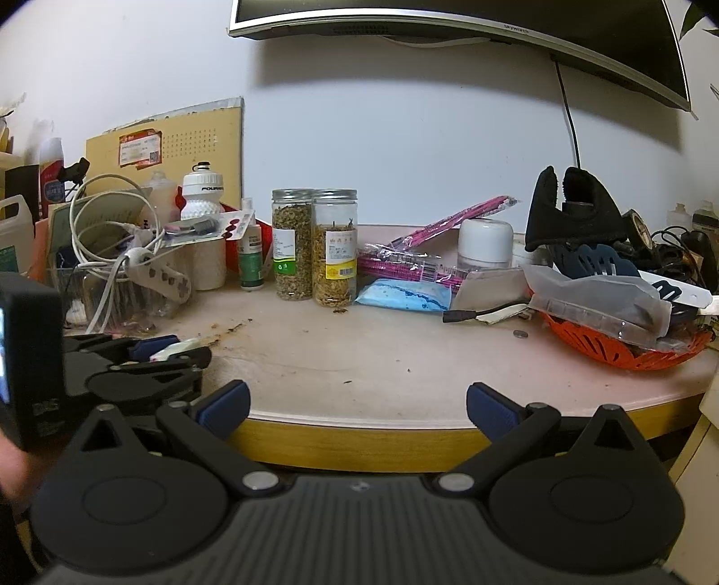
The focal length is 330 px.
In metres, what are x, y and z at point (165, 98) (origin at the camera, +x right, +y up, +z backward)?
(-0.400, 0.423, -0.515)

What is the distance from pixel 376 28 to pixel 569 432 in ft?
2.00

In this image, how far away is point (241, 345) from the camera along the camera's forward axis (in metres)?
0.33

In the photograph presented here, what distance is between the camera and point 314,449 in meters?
0.24

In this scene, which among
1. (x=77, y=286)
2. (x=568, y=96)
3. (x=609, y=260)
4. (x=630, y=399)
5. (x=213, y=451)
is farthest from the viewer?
(x=568, y=96)

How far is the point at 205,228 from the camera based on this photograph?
15.68 inches

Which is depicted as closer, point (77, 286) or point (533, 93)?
point (77, 286)

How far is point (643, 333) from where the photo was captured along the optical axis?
20.8 cm

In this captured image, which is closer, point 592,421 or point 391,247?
point 592,421

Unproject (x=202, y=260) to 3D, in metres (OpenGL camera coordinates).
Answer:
(-0.234, 0.065, -0.465)

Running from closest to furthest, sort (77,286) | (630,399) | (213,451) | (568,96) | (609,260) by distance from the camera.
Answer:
(213,451) < (630,399) < (609,260) < (77,286) < (568,96)

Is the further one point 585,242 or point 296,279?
point 296,279

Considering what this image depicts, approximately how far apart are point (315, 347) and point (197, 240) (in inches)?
8.55

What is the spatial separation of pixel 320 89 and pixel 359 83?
71mm

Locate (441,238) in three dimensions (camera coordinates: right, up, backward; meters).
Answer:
(0.127, 0.099, -0.499)

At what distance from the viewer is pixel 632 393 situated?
23.2 centimetres

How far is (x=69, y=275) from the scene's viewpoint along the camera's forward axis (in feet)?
0.97

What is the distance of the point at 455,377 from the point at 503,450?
0.23m

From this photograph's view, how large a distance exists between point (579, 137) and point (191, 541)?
2.451ft

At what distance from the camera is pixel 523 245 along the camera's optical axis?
1.518 feet

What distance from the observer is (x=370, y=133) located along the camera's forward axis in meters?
0.54

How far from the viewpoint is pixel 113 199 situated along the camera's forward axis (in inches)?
14.33

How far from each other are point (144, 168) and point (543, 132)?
777 millimetres
